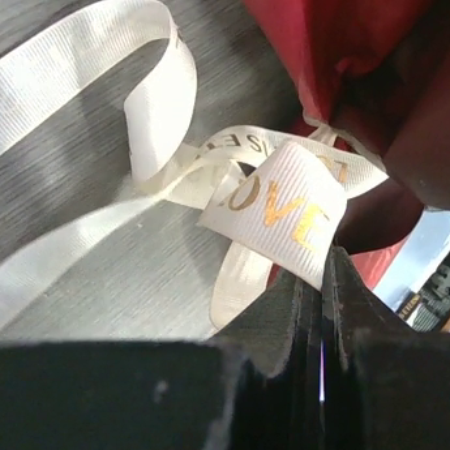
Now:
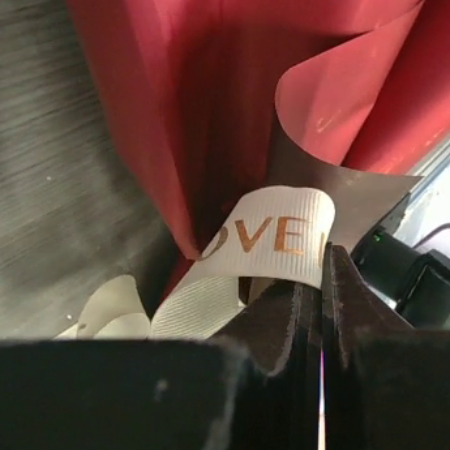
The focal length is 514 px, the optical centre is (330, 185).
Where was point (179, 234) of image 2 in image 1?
[303, 88]
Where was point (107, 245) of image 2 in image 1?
[228, 112]
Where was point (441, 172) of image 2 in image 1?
out of view
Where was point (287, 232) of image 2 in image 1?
moved
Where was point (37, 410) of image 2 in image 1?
on the gripper
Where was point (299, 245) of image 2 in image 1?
moved
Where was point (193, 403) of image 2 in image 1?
on the gripper
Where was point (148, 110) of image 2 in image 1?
out of view
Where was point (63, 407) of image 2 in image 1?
on the gripper
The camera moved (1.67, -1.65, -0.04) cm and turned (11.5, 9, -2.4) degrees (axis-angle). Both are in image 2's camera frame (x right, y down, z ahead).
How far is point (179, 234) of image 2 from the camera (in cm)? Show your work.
Match in image 1: (303, 88)
Lens distortion: small
Without the rotation = (303, 88) rotated by (-11.5, -9, 2.4) degrees = (224, 189)
Disparity in x = 224 − 179 = 45 px
Pixels from centre = 224 − 330 = -106 px
Depth = (focal length × move right − pixels from centre × move ahead) / disparity = (514 × 1.67 − (-106) × (-0.04)) / 45 = (858.38 − 4.24) / 45 = 854.14 / 45 = 19.0 cm
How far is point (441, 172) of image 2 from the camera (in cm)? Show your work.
Match in image 1: out of view, so can't triangulate
Estimated depth ≈ 77.6 cm
